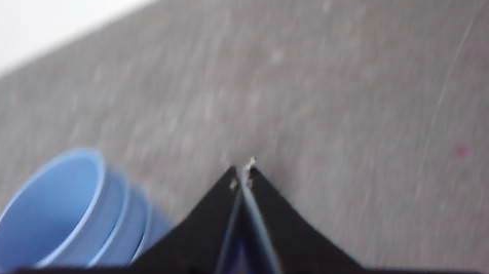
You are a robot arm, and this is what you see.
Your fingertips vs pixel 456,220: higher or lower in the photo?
In the photo, the fingertips appear higher than pixel 456,220.

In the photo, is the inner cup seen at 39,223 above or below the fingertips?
In the photo, the inner cup seen at 39,223 is below the fingertips.

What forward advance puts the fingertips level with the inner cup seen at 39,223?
12.0 cm ahead.

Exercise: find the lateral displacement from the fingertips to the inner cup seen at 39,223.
That's 12.3 cm to the left.

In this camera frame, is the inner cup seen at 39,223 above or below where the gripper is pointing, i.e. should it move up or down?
Should be down.

